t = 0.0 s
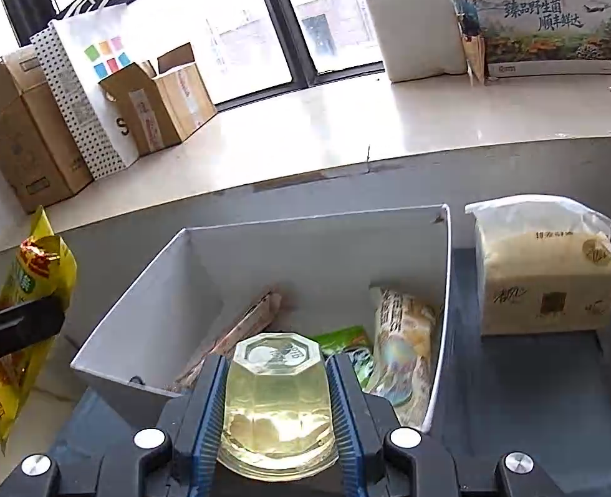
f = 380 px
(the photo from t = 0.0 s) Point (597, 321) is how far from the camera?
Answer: Depth: 27.3 cm.
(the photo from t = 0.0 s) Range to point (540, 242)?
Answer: Maybe 28.5 cm.
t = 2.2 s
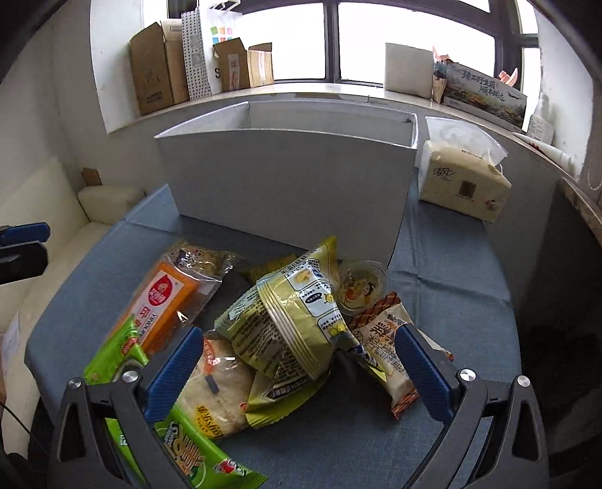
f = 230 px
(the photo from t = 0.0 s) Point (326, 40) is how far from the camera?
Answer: Depth: 84.8 cm.
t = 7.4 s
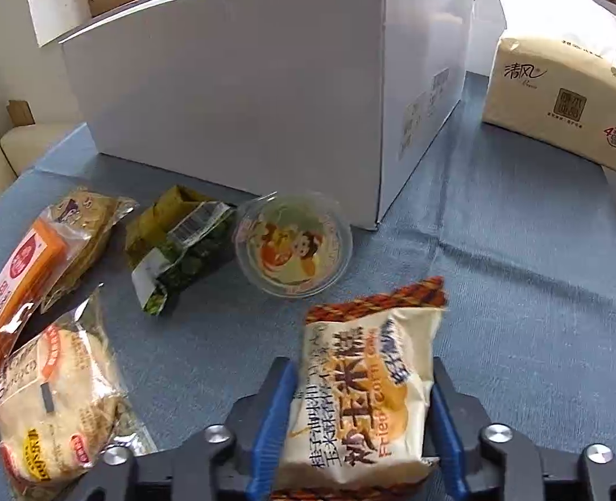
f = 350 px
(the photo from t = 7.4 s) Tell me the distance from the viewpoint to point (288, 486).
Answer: Estimated at 8.9 cm.
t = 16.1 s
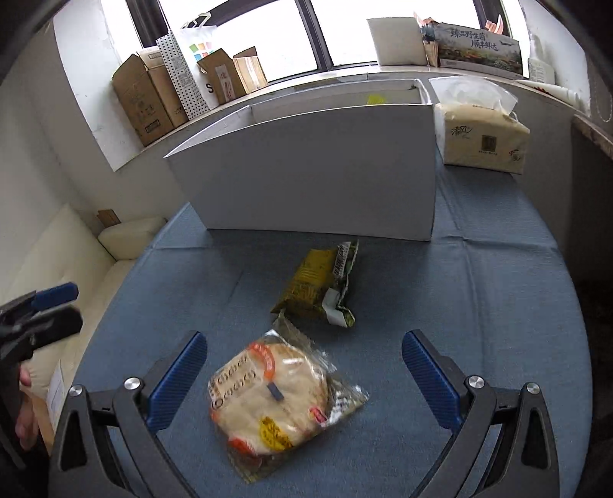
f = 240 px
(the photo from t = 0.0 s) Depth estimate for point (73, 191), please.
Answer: 76.6 cm from the camera.
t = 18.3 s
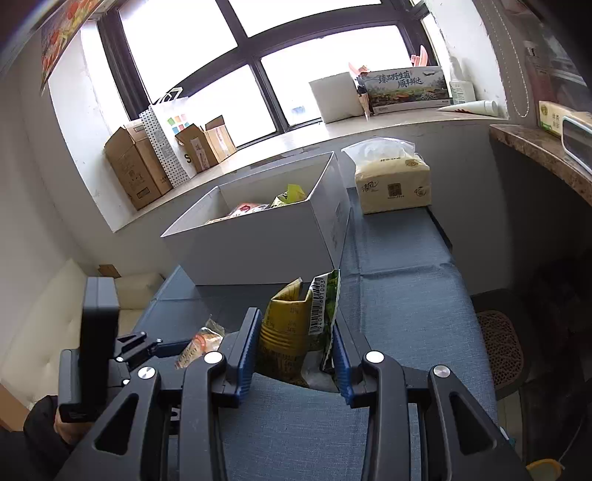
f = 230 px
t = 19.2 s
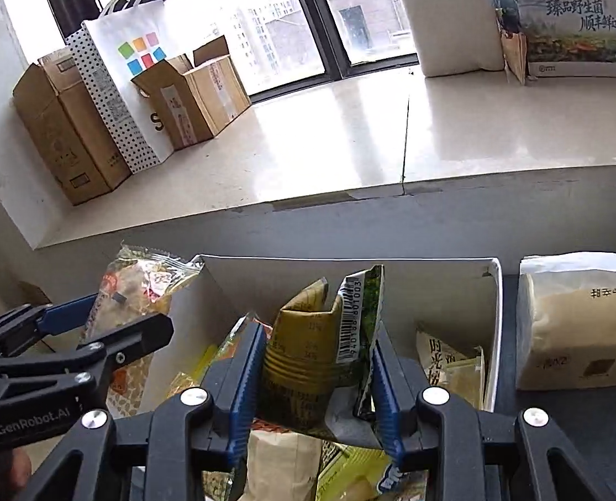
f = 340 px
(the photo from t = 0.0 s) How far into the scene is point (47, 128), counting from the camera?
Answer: The depth is 68.8 cm.
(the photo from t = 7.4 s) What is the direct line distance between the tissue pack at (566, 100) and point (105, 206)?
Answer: Around 32.7 cm, point to point.
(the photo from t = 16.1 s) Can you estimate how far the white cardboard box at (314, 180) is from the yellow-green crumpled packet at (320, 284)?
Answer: I'd say 8.9 cm.
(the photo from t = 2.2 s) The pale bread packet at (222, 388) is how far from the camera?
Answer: The pale bread packet at (222, 388) sits about 12.6 cm away.
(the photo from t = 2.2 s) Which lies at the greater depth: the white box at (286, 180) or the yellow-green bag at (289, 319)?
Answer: The white box, it's more distant.
